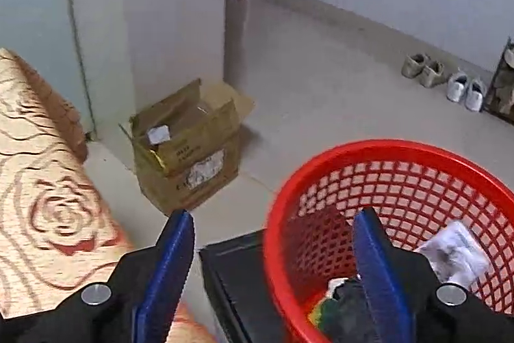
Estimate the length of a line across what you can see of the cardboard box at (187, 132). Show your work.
Real size ≈ 29.8 cm
Edges: (167, 97), (220, 189)
Apparent size = √((220 - 167)² + (189 - 97)²) = 106 px
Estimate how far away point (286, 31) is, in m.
2.001
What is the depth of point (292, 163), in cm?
125.0
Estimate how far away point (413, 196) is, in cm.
32.7
